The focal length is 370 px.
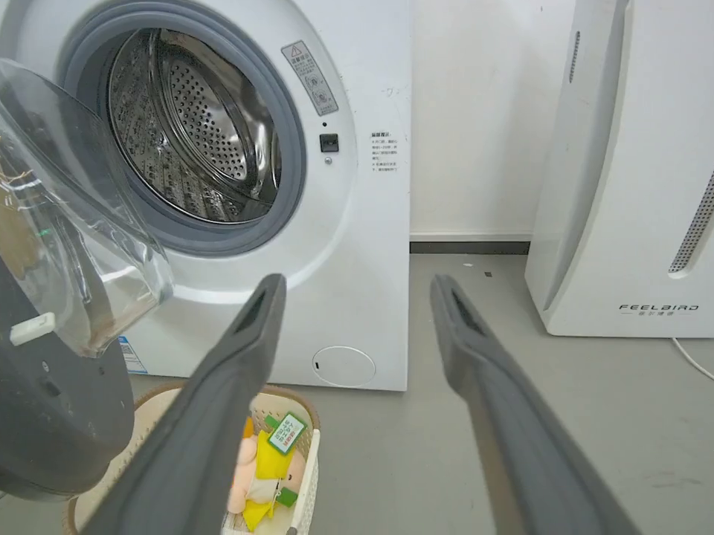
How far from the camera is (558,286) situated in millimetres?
740

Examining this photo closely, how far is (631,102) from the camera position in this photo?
494mm

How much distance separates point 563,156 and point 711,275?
1.083 ft

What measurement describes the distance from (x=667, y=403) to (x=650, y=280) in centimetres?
21.8

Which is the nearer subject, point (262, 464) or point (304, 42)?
point (304, 42)

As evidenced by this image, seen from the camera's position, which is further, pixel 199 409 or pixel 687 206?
pixel 687 206

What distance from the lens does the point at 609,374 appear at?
0.700m

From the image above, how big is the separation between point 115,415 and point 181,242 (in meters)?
0.330

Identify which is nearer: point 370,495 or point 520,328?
point 370,495

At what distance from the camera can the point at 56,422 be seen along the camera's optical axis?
20.7 cm

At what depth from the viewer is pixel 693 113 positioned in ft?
1.601

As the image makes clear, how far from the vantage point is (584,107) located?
57.5cm

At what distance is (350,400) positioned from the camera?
27.53 inches

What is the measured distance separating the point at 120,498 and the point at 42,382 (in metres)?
0.207

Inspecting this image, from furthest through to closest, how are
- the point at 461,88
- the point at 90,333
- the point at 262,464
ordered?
the point at 461,88
the point at 262,464
the point at 90,333

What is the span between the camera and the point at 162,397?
0.560m

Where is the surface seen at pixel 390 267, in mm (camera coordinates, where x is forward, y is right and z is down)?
(513, 46, -1)

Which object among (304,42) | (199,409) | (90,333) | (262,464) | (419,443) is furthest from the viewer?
(419,443)

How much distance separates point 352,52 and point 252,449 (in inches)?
20.42

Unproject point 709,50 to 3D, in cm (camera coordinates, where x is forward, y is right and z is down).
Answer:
(44.9, 45.1, -27.7)

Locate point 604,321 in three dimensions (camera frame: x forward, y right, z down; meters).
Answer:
(0.733, 0.493, 0.107)

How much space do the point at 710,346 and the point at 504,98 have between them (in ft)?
2.185

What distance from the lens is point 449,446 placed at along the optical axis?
2.008ft
